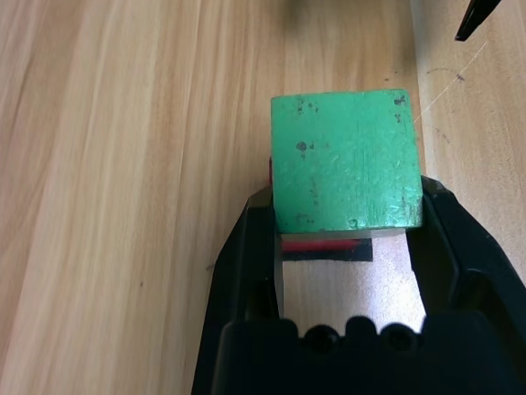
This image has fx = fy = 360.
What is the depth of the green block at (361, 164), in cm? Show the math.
Actual size ≈ 4.5 cm
Edges: (272, 169), (418, 161)
Size in pixels = √((418 - 272)² + (169 - 161)²) = 146 px
Depth = focal length × actual size / size in pixels = 360 × 4.5 / 146 = 11.1 cm
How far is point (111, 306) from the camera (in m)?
0.185
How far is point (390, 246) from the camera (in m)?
0.192
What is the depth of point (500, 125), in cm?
20.9
